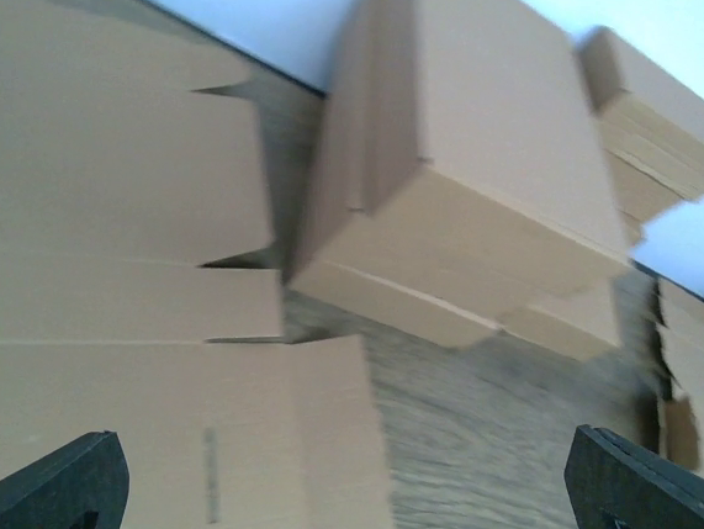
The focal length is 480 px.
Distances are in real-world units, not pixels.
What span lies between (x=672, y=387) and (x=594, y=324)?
18.8 cm

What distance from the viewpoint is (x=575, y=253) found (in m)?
0.326

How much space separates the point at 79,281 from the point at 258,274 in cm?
13.1

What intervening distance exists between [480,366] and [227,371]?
10.03 inches

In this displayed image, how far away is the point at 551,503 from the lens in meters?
0.448

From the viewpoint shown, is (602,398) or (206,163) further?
(602,398)

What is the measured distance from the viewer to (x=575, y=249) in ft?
1.057

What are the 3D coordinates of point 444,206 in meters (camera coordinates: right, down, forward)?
(0.056, -0.035, 0.294)

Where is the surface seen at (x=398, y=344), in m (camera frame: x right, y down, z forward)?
(0.042, 0.073, 0.439)

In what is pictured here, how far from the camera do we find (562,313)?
49.7 centimetres

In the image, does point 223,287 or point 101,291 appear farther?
point 223,287

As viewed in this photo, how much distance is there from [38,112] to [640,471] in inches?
16.94

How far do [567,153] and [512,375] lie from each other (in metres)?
0.239

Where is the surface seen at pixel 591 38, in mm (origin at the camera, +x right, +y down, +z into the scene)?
(235, -221, 481)

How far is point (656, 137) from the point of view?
459 mm

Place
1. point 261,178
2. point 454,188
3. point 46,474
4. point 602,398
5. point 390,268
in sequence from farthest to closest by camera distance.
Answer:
point 602,398 → point 261,178 → point 390,268 → point 454,188 → point 46,474

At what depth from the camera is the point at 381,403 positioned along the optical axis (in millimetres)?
404

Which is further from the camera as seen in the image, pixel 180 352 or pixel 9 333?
pixel 180 352

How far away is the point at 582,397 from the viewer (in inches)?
21.12

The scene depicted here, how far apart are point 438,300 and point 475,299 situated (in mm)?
30

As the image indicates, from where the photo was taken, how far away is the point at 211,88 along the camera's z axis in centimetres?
46.2

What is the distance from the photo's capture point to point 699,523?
0.199ft

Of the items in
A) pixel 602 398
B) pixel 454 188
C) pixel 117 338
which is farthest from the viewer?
pixel 602 398
